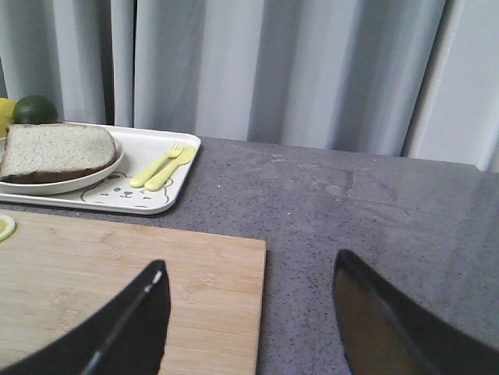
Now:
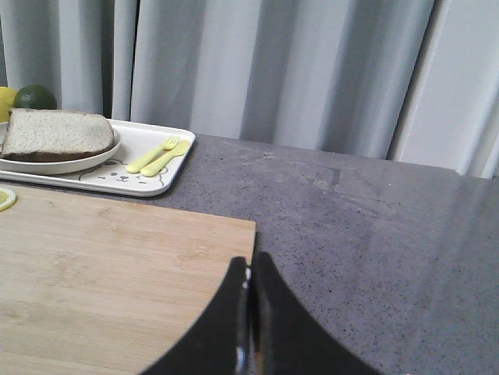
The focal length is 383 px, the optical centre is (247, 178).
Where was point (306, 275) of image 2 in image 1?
[320, 300]
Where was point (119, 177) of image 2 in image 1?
[123, 193]
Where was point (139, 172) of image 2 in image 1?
[143, 186]
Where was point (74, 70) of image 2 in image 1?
[73, 76]
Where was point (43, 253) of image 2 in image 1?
[43, 290]
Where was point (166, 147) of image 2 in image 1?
[171, 155]
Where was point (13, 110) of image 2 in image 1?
[11, 127]
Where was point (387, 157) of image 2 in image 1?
[402, 153]
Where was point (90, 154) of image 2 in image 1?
[92, 170]
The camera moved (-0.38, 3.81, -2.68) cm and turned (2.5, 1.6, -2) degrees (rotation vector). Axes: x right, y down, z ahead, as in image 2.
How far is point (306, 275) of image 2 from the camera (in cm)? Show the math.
In image 1: (320, 300)
Lens distortion: small
Corrected for the turn = (320, 300) rotated by (-2.5, -1.6, 2) degrees = (305, 320)
Shift in y = 320 − 275 = 45 px
Pixels from centre = 320 − 178 = 142 px
Depth = (focal length × move down − pixels from centre × move ahead) ÷ shift = (383 × 3.81 − 142 × (-2.68)) ÷ 45 = (1459.23 − (-380.56)) ÷ 45 = 1839.79 ÷ 45 = 40.9 cm
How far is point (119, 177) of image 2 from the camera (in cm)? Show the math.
In image 1: (123, 193)
Lens distortion: small
Corrected for the turn = (123, 193) rotated by (-2.5, -1.6, 2) degrees = (110, 205)
Shift in y = 205 − 177 = 28 px
Pixels from centre = 205 − 178 = 27 px
Depth = (focal length × move down − pixels from centre × move ahead) ÷ shift = (383 × 3.81 − 27 × (-2.68)) ÷ 28 = (1459.23 − (-72.36)) ÷ 28 = 1531.59 ÷ 28 = 54.7 cm
